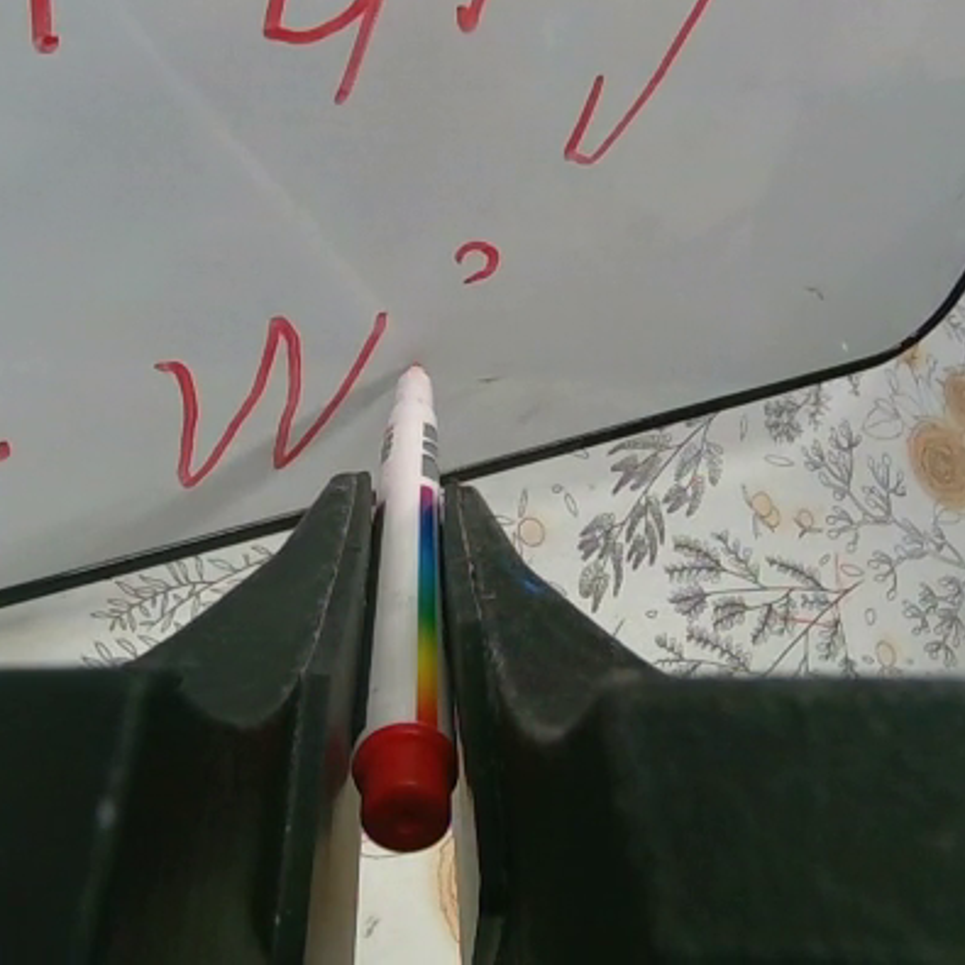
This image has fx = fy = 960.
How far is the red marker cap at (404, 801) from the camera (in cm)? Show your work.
Real size ~ 1.1 cm
Edge pixels: (404, 724), (404, 851)
Apparent size = 851 - 724 = 127 px
Distance from the camera = focal length * real size / apparent size = 960 * 1.1 / 127 = 8.3 cm
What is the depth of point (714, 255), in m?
0.24
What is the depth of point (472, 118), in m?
0.17
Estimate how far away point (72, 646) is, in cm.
23.1
